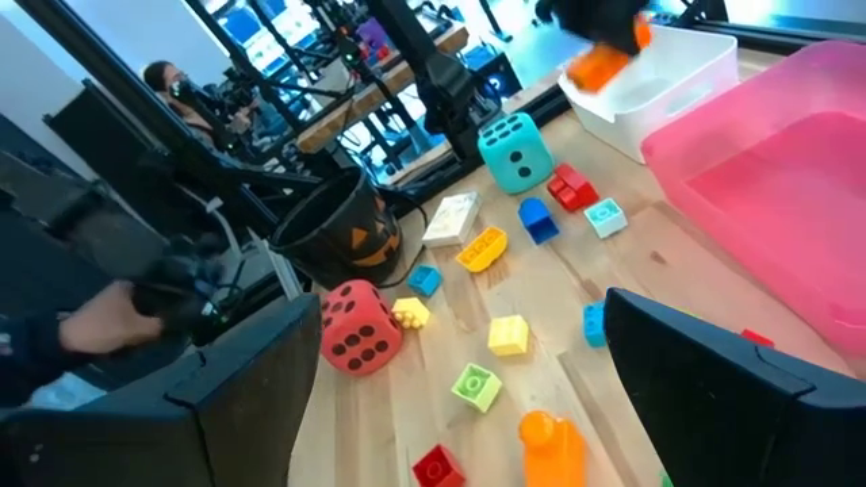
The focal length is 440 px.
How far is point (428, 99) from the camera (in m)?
0.668
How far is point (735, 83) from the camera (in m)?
0.469
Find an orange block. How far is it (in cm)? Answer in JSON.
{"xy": [555, 445], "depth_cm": 30.0}
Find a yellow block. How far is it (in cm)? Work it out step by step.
Location: (509, 329)
Edge pixels: (489, 335), (528, 335)
Apparent size = 528 − 489 = 39 px
Real size ≈ 3.8 cm
Depth = focal length × real size / apparent size = 440 × 3.8 / 39 = 42.9 cm
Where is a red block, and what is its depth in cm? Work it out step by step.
Location: (570, 188)
Edge pixels: (559, 201), (583, 177)
Apparent size = √((583 − 559)² + (201 − 177)²) = 34 px
Real size ≈ 3.9 cm
Depth = focal length × real size / apparent size = 440 × 3.9 / 34 = 50.5 cm
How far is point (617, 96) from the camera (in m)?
0.640
